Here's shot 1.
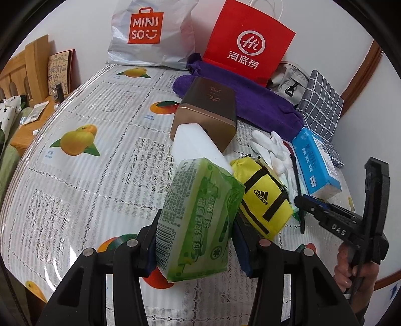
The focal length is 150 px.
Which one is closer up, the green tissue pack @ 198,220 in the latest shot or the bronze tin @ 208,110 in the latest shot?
the green tissue pack
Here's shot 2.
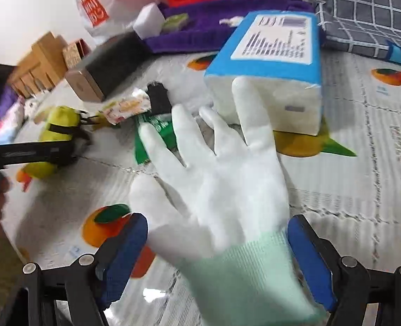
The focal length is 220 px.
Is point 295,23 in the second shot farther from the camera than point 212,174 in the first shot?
yes
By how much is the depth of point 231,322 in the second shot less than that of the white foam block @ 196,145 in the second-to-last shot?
6.0 cm
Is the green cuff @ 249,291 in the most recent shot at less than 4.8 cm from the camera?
no
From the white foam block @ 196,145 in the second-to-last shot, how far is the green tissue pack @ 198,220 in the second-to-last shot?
9.9 cm
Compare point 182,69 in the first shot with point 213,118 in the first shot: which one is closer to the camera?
point 213,118 in the first shot
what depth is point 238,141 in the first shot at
26.7 cm
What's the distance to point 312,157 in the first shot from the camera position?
26.3 cm
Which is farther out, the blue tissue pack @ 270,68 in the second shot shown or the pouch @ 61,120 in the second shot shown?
the pouch
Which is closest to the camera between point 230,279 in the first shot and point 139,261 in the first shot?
point 139,261 in the first shot
